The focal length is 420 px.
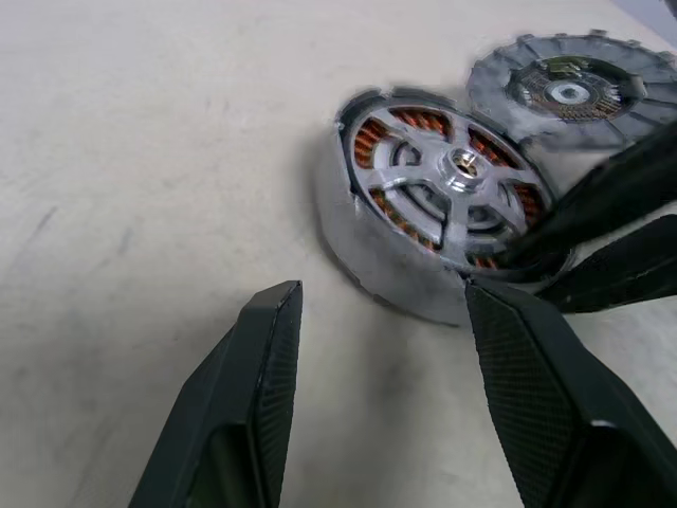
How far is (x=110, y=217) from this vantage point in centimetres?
12.0

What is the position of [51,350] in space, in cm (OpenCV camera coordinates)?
(-6.6, 2.2, 9.5)

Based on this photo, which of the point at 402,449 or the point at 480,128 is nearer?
the point at 402,449

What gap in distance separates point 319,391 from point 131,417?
4.3 cm

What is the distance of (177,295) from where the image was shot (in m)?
0.11

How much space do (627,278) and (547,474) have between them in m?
0.07

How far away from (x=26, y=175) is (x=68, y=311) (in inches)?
1.90

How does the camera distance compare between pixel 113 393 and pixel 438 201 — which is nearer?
pixel 113 393

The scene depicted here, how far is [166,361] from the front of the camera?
101mm

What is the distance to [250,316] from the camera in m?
0.08

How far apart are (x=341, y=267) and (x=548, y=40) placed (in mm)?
149

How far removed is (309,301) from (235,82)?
0.341ft

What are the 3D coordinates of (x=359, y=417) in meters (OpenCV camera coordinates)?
(0.005, 0.040, 0.104)

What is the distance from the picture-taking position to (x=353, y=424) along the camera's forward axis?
0.338 ft

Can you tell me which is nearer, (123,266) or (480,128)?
(123,266)

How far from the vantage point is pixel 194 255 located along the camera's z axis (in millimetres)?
121

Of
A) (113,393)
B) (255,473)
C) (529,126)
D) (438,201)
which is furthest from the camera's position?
(529,126)

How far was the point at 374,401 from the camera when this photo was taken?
10.8 cm

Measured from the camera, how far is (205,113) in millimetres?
156

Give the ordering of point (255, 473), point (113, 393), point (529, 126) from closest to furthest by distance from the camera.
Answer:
point (255, 473)
point (113, 393)
point (529, 126)

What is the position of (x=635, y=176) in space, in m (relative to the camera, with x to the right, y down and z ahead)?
(0.073, -0.020, 0.102)

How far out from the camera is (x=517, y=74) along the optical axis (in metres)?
0.18

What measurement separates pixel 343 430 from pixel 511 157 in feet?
0.38
